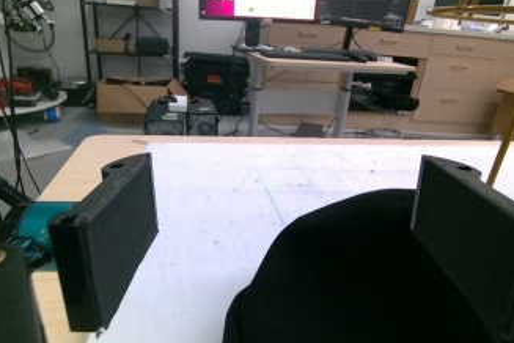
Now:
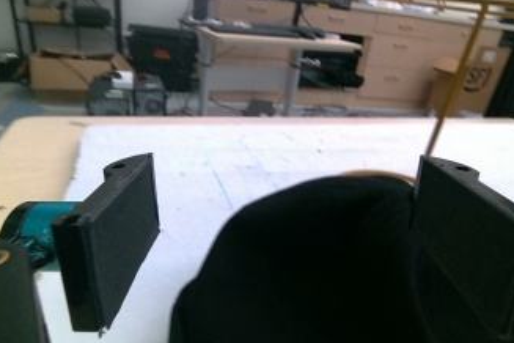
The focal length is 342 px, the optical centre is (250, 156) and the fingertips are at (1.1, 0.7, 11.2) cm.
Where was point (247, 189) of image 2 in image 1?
[299, 206]
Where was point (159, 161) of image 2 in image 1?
[212, 176]
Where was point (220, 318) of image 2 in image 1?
[275, 327]
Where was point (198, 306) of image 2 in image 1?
[252, 313]
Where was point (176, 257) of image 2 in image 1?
[230, 268]
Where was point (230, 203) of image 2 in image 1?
[281, 219]
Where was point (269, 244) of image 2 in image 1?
[324, 255]
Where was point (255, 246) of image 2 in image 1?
[310, 256]
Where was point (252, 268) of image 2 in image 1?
[307, 278]
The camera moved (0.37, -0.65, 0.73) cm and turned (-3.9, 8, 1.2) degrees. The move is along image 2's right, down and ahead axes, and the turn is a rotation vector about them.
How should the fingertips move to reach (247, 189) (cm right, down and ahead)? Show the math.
Match in image 1: (299, 206)
Lens distortion: small
Corrected for the turn = (299, 206) rotated by (3.9, -8, -1.2) degrees = (251, 181)
Parallax in y = 181 - 189 = -8 px, too small to triangulate
Estimated depth ≈ 32.5 cm
Right of the camera = (x - centre x) * depth / focal length = (247 - 250) * 32.5 / 342 = -0.3 cm
Down from the camera = (y - centre y) * depth / focal length = (189 - 156) * 32.5 / 342 = 3.1 cm
Offset = (right, down, depth) - fingertips = (-0.3, 3.1, 32.5) - (1.1, 0.7, 11.2) = (-1.4, 2.4, 21.3) cm
Would closing now pinch that exact spot? no
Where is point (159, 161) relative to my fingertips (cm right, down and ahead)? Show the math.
Match in image 1: (212, 176)
Lens distortion: small
Corrected for the turn = (212, 176) rotated by (3.9, -8, -1.2) degrees = (163, 154)
Parallax in y = 154 - 161 = -7 px, too small to triangulate
Estimated depth ≈ 36.0 cm
Right of the camera = (x - centre x) * depth / focal length = (159 - 250) * 36.0 / 342 = -9.6 cm
Down from the camera = (y - centre y) * depth / focal length = (161 - 156) * 36.0 / 342 = 0.5 cm
Offset = (right, down, depth) - fingertips = (-9.6, 0.5, 36.0) - (1.1, 0.7, 11.2) = (-10.7, -0.2, 24.8) cm
Would closing now pinch that exact spot? no
